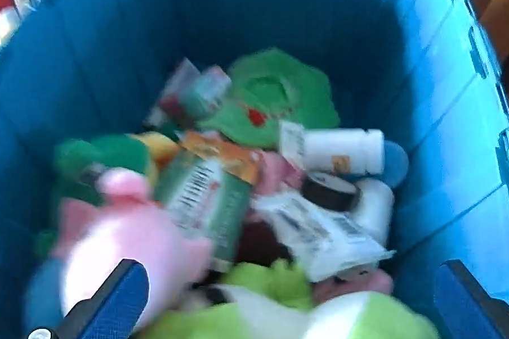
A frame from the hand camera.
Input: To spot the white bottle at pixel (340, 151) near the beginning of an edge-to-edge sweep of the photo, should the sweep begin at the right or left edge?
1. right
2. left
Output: 1
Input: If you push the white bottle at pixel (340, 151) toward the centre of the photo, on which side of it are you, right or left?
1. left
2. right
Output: 2
